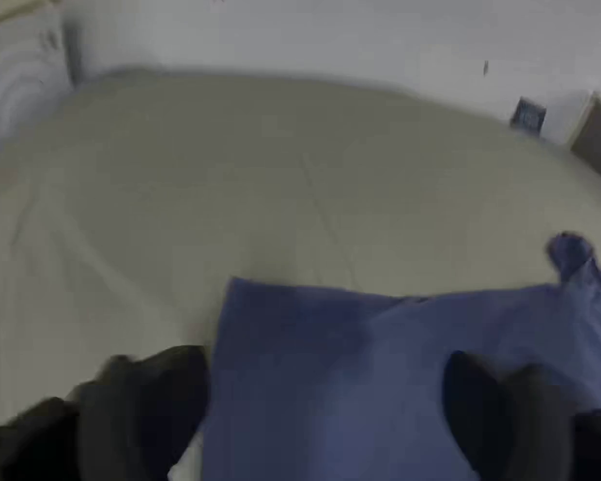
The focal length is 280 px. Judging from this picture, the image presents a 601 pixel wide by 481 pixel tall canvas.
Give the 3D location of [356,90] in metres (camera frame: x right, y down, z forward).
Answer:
(0.137, -0.387, 0.629)

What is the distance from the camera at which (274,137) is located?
408 millimetres

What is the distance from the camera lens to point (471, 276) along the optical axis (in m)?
0.27

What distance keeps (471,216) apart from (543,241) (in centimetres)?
15.4

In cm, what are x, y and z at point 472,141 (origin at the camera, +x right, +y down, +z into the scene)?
(40.0, -23.3, 53.1)

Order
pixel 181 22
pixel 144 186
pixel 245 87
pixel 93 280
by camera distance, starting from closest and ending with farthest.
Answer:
pixel 93 280 < pixel 144 186 < pixel 245 87 < pixel 181 22

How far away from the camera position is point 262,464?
0.15 meters

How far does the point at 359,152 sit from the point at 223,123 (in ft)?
0.76

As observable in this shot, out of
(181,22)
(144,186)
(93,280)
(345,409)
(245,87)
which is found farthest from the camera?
(181,22)

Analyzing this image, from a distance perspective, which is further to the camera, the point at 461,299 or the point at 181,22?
the point at 181,22

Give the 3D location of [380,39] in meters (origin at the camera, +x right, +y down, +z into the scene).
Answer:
(0.246, -0.656, 0.715)

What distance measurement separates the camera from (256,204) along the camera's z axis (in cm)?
30.5

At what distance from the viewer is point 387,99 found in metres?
0.62

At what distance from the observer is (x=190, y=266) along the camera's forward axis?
0.24 meters

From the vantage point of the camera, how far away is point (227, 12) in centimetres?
67.0

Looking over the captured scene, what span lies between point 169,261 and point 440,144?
0.52 m

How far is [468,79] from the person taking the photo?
767mm

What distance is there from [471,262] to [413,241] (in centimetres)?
7.9

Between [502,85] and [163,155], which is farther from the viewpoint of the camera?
[502,85]

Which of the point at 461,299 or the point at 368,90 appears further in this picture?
the point at 368,90

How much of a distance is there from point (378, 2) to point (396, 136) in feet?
1.87

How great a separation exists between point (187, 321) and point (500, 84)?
1.21 m

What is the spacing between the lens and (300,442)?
0.532 feet
